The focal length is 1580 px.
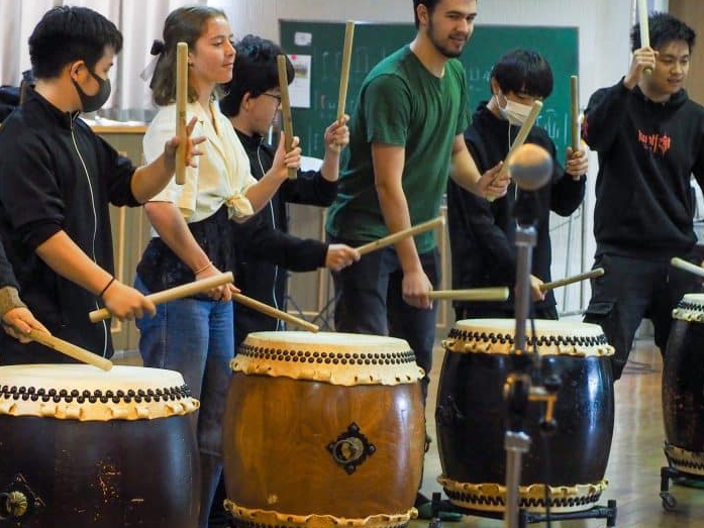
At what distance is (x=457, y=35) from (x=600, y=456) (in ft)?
4.10

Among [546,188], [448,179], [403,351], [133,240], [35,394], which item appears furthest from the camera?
[133,240]

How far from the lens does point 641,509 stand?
16.7 feet

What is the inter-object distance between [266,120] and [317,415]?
100 cm

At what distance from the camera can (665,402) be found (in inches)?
203

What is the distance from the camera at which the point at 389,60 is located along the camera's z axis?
4494 millimetres

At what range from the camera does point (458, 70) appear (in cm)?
467

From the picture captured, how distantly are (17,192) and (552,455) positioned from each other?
69.4 inches

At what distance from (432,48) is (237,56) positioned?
1.87ft

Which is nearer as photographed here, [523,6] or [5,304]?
[5,304]

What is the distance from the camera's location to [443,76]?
4.56m

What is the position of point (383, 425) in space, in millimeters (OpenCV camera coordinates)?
(76, 391, 3804)

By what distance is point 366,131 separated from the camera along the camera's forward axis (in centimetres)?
450

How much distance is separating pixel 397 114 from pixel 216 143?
0.63 m

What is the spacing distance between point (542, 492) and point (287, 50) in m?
5.28

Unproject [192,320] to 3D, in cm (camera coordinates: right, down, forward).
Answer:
(-40, 14, 391)

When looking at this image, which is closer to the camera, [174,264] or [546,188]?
[546,188]

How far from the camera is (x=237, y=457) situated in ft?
12.8

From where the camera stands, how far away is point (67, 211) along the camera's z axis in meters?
3.37

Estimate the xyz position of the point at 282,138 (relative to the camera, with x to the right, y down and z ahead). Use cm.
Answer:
(-18, -33, 413)

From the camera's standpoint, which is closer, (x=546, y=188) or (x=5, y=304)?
(x=546, y=188)

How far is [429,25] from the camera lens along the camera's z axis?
4.47 m

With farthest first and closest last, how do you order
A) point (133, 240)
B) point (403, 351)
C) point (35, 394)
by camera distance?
point (133, 240) → point (403, 351) → point (35, 394)
